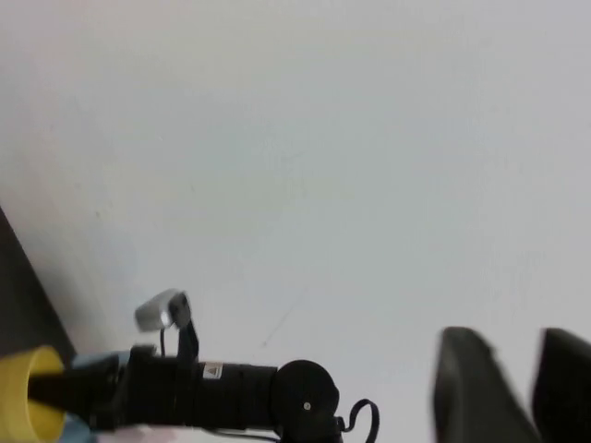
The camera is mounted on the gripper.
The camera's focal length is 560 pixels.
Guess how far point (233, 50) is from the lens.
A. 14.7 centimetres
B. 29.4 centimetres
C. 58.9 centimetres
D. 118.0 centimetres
C
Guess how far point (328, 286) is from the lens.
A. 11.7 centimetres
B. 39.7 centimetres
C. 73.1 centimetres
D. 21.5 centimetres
C
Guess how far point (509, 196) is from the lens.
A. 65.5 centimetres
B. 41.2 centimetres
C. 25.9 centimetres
A
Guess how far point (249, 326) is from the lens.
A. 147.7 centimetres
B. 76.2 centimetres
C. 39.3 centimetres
B
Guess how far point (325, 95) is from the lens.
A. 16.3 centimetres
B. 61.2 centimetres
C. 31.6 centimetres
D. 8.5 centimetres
B
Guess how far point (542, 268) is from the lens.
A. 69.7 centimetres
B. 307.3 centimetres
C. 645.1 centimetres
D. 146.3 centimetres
A
